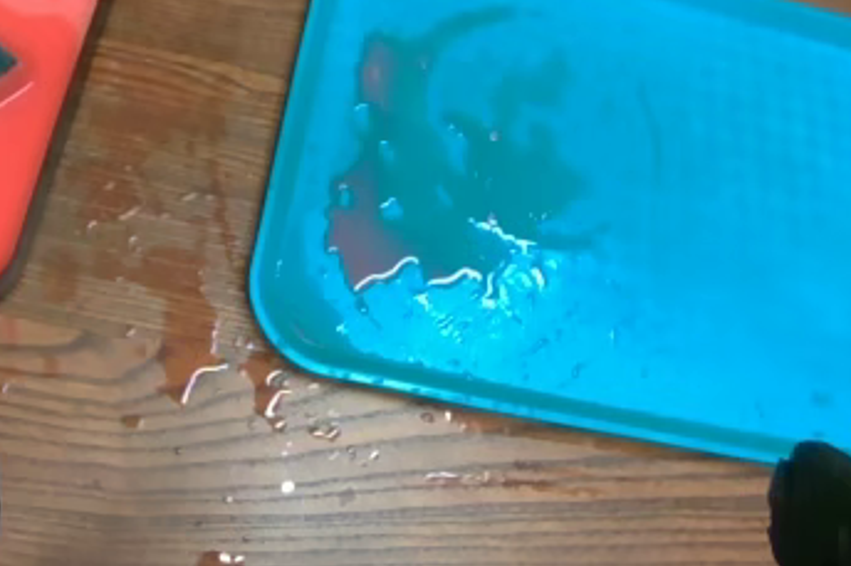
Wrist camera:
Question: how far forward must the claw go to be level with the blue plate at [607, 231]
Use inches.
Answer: Approximately 13.1 inches

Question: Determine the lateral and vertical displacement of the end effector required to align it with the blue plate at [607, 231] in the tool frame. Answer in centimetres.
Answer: 12.7 centimetres to the right / 15.0 centimetres down

